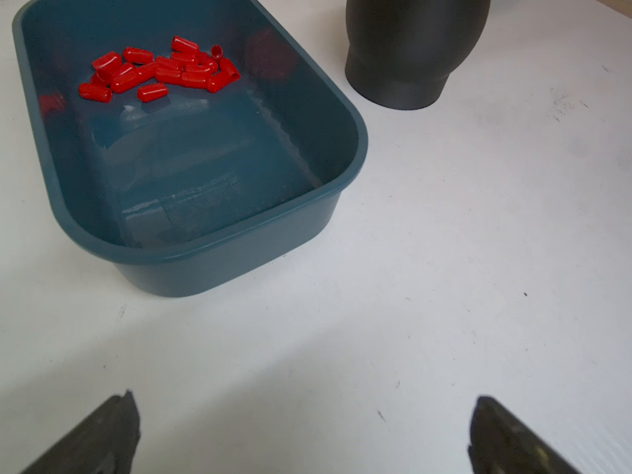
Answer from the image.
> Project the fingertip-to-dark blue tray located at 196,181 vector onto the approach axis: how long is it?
~16.9 centimetres
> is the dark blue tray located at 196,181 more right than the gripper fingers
No
